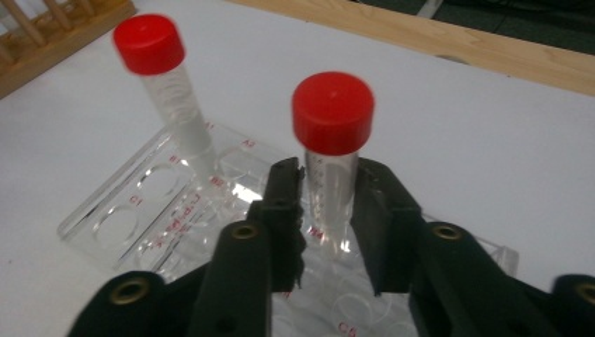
Which image direction, right or left, takes a centred tool toward the wooden rack at pixel x=47, y=38?
Left.
Taking x to grow rightward, would the offset dx = x_object - x_centre for the wooden rack at pixel x=47, y=38 be positive or negative?
Negative.
